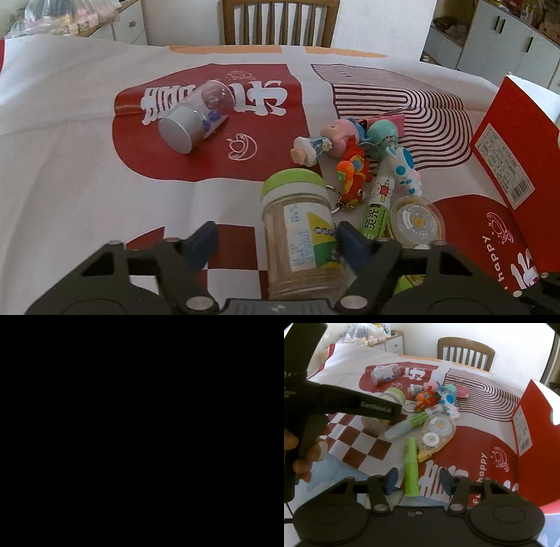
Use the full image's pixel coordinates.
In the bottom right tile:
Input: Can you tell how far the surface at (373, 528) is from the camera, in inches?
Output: 1.6 inches
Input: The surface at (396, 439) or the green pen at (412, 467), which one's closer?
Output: The green pen at (412, 467)
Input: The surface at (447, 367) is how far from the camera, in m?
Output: 0.362 meters
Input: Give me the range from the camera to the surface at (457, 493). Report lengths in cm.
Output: 6.9 centimeters
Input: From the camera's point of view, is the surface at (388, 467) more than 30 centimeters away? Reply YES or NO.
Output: NO
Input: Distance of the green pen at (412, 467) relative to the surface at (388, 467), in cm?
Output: 3.5 centimeters
